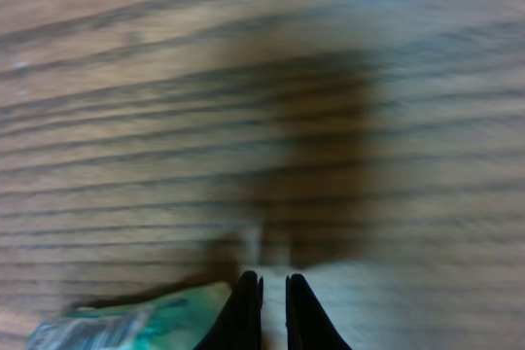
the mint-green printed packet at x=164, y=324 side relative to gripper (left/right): left
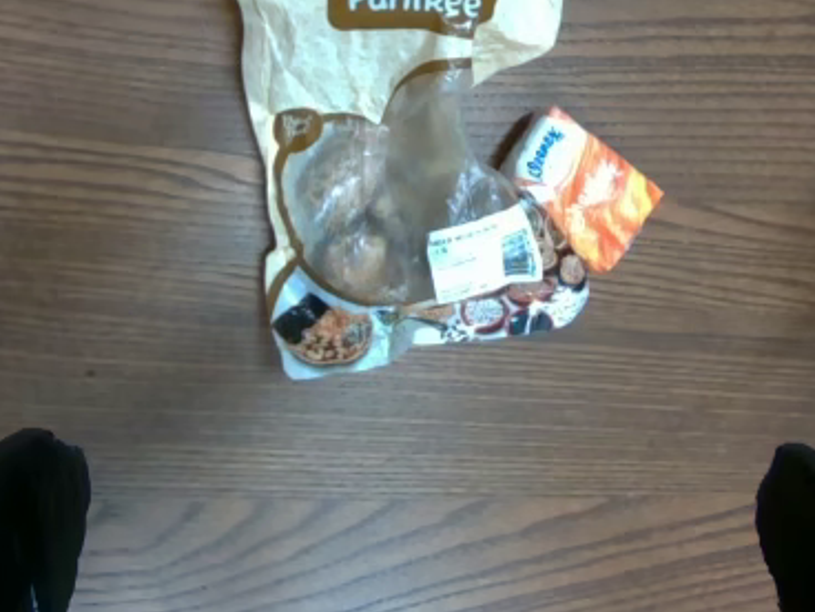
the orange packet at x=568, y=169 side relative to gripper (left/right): right
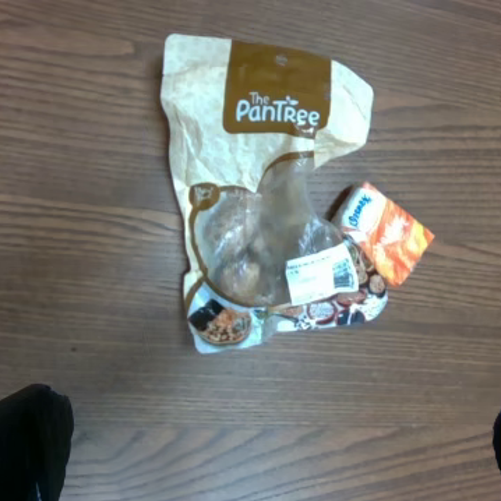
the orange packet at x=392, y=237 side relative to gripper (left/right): right
